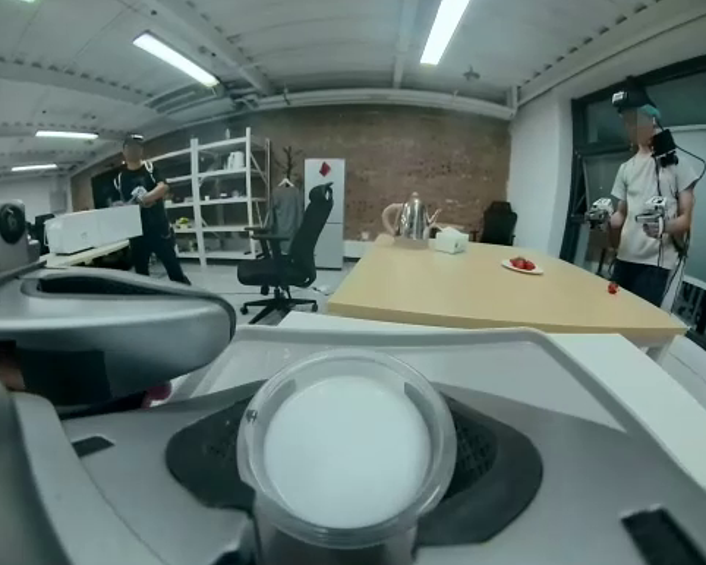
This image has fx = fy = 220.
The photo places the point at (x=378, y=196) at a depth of 3.15 m.
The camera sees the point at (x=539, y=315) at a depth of 0.35 m.
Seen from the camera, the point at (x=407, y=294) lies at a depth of 0.44 m.
